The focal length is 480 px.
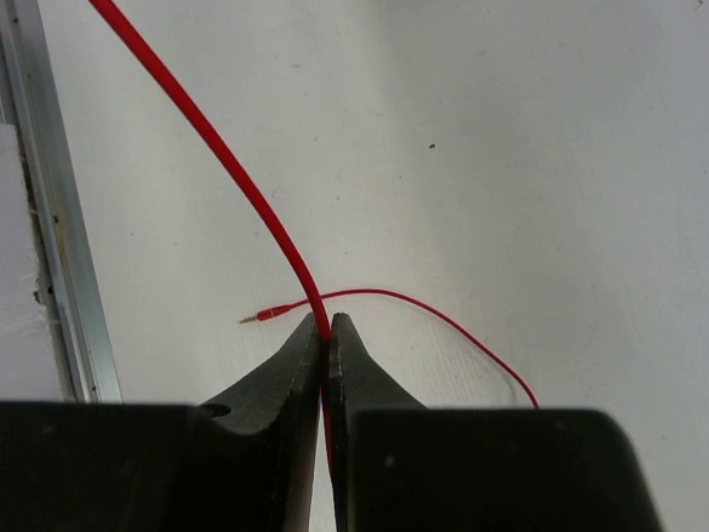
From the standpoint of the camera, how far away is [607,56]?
38.1 cm

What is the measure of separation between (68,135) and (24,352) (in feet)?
0.59

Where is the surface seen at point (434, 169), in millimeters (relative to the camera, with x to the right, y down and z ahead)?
(62, -76, 373)

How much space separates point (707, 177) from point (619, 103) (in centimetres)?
8.6

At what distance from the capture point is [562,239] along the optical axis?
35.9 centimetres

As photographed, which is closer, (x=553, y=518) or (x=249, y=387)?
(x=553, y=518)

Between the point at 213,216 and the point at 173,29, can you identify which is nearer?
the point at 213,216

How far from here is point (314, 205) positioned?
37.3 centimetres

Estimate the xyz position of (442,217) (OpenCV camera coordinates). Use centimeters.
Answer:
(6.8, -3.7, 36.6)

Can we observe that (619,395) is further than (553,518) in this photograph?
Yes

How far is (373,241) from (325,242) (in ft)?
0.12

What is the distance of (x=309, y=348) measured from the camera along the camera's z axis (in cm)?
11.2

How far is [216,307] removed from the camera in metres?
0.36

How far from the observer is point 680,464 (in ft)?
1.08

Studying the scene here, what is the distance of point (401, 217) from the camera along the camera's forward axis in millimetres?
368

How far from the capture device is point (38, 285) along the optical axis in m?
0.37

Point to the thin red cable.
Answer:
(192, 109)

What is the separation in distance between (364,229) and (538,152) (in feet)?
0.49
